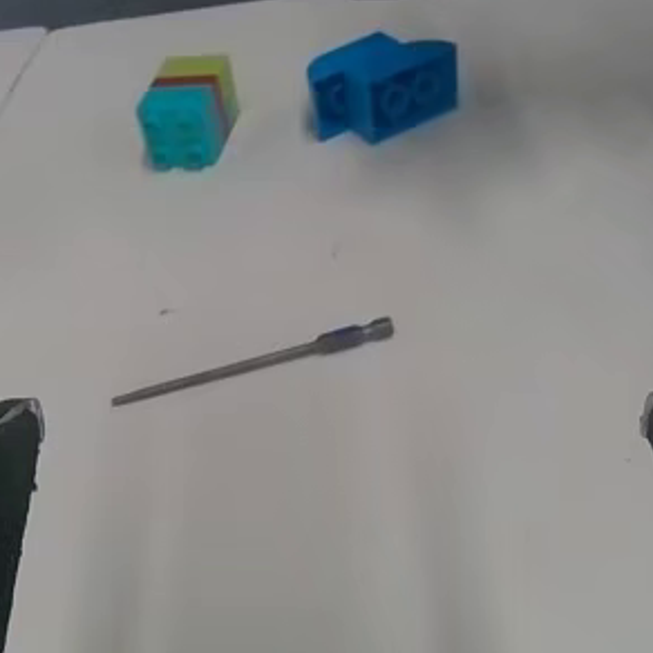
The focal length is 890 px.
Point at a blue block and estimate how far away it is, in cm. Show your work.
Position in the image: (180, 119)
Edge pixels: (179, 85), (184, 168)
Size in the image = √((184 − 179)² + (168 − 85)²) = 83 px
Physical size ≈ 3.7 cm
Depth = focal length × physical size ÷ size in the image = 890 × 3.7 ÷ 83 = 39.7 cm
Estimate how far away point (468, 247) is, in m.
0.332
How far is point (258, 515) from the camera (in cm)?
25.6
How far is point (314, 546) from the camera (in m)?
0.246
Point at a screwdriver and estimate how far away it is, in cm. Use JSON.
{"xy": [341, 341], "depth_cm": 30.0}
